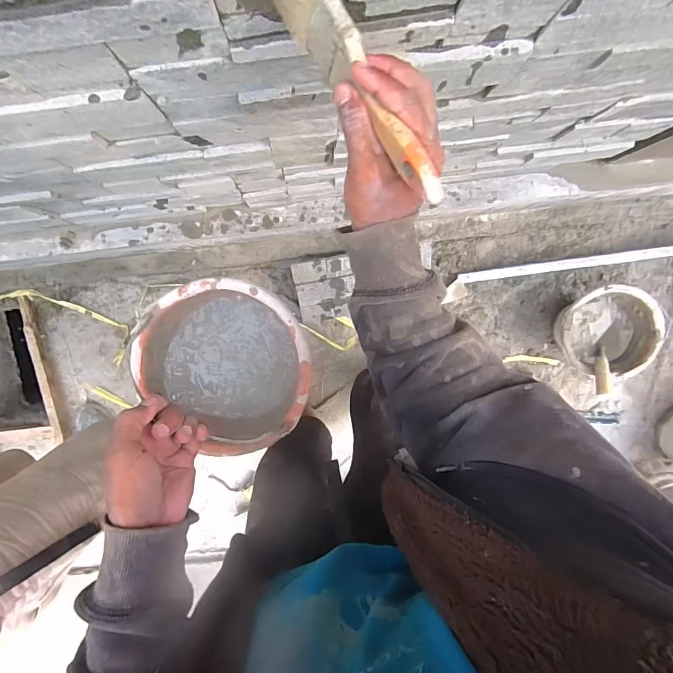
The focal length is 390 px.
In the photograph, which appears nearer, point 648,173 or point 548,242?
point 648,173

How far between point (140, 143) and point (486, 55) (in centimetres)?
43.1

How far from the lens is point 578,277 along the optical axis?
1.220 metres

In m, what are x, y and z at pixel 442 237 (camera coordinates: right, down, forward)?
(0.293, -0.279, 1.141)

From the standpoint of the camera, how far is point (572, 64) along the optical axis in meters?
0.466

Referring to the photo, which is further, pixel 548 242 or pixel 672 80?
pixel 548 242

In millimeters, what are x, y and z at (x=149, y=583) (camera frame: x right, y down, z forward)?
(-141, 185, 279)

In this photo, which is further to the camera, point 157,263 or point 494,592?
point 157,263

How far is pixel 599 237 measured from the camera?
1.177 metres

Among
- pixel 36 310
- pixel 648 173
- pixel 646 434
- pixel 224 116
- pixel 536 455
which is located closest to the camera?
pixel 536 455

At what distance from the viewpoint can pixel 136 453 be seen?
0.948 ft

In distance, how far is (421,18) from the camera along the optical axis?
349mm

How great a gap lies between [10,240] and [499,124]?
41.62 inches

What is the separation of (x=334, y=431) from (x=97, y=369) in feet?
2.565

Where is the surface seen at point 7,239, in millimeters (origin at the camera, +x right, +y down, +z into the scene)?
(-781, -229, 871)

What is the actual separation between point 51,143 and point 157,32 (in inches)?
10.27

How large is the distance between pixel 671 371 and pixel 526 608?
1.398 meters

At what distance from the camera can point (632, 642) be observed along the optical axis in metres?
0.158

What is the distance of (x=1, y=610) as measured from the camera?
1.565 feet

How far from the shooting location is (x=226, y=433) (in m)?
0.579

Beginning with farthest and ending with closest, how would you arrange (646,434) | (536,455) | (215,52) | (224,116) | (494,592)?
(646,434)
(224,116)
(215,52)
(536,455)
(494,592)

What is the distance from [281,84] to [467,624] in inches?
19.07

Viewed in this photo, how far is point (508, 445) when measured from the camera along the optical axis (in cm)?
29.9
